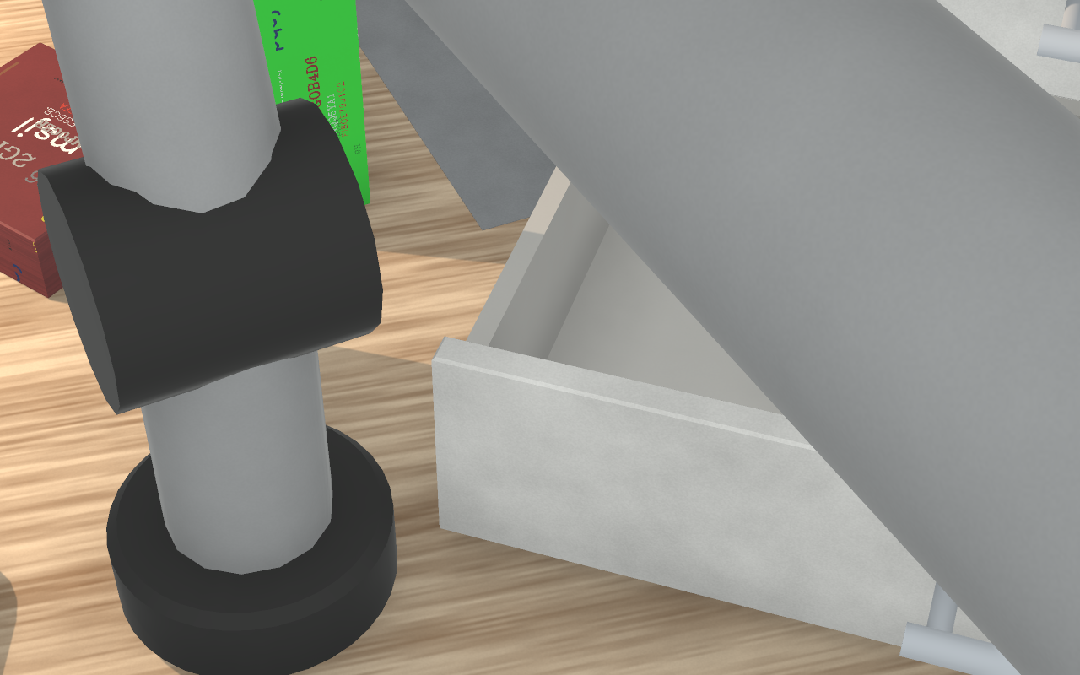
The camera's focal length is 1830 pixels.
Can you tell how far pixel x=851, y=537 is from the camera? 584 mm
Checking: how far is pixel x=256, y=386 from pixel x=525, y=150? 303 mm
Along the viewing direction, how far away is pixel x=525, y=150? 821 mm
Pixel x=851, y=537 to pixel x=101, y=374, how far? 239 mm
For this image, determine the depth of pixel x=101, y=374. 536 mm
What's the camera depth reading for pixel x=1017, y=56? 673 mm
